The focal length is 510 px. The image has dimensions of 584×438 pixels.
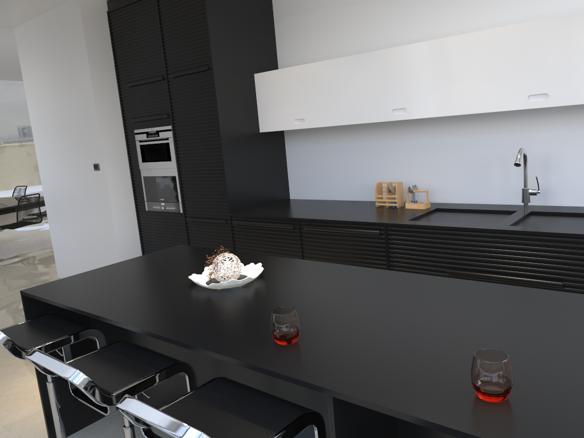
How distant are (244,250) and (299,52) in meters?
1.84

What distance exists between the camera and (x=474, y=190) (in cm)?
379

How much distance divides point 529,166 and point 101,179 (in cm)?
386

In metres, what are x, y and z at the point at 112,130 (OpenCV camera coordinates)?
(-1.78, -0.88, 5.01)

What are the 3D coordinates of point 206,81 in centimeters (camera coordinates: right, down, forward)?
(-72, -115, 423)

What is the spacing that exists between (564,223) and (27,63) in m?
5.53

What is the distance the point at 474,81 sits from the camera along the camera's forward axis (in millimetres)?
3303

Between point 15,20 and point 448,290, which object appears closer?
point 448,290

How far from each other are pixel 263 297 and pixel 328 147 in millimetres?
2674

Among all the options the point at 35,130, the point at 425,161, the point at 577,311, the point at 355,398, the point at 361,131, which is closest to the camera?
the point at 355,398

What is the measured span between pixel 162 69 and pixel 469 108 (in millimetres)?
2702

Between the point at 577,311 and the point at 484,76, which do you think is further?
the point at 484,76

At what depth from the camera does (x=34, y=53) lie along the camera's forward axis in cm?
545

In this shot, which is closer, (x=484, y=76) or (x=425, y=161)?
(x=484, y=76)

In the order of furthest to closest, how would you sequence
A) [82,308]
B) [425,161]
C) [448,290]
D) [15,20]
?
1. [15,20]
2. [425,161]
3. [82,308]
4. [448,290]

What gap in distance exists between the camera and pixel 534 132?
3.45 m

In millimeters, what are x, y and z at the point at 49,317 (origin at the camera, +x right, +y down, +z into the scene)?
(-1168, 476, 2435)

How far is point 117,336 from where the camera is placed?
2.66 m

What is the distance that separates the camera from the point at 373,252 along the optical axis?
3.50 m

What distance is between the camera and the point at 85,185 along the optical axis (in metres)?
5.29

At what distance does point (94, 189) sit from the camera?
5.17m

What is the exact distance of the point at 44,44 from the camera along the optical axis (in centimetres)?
527

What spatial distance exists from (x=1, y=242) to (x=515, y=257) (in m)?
8.82
